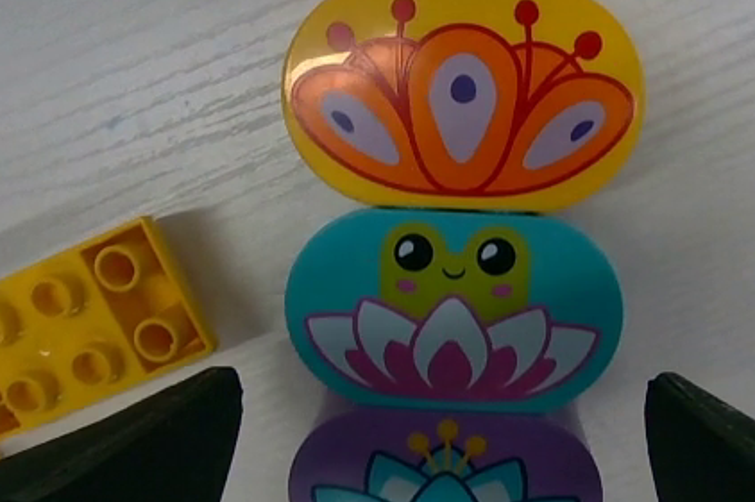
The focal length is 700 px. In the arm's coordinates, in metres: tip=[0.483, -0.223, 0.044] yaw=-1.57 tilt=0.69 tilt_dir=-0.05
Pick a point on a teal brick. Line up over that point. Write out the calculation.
Teal brick: pixel (453, 313)
Where the gripper would land: (437, 385)
Gap right in the image ≈ 0.003 m
Gap up in the image ≈ 0.019 m
Image right, in the arm's axes = (cos(yaw), sin(yaw)) = (cos(-1.57), sin(-1.57)) = (0.001, -1.000)
Image up, in the arm's axes = (-sin(yaw), cos(yaw)) = (1.000, 0.001)
Move = gap right · image right + gap up · image up = 0.003 · (0.001, -1.000) + 0.019 · (1.000, 0.001) = (0.019, -0.003) m
Target = tip + move = (0.483, -0.223) + (0.019, -0.003) = (0.502, -0.226) m
Length of the move = √(0.019² + (-0.003)²) = 0.019 m
Lined up already (within 0.02 m)? 0.019 < 0.02, so yes
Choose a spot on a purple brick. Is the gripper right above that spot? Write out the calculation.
Purple brick: pixel (444, 501)
Where the gripper would land: (437, 385)
Gap right in the image ≈ 0.001 m
Gap up in the image ≈ -0.020 m
Image right, in the arm's axes = (cos(yaw), sin(yaw)) = (cos(-1.57), sin(-1.57)) = (0.001, -1.000)
Image up, in the arm's axes = (-sin(yaw), cos(yaw)) = (1.000, 0.001)
Move = gap right · image right + gap up · image up = 0.001 · (0.001, -1.000) + (-0.020) · (1.000, 0.001) = (-0.020, -0.001) m
Target = tip + move = (0.483, -0.223) + (-0.020, -0.001) = (0.463, -0.224) m
Length of the move = √((-0.020)² + (-0.001)²) = 0.02002 m
Lined up (within 0.02 m)? 0.02002 ≥ 0.02, so no
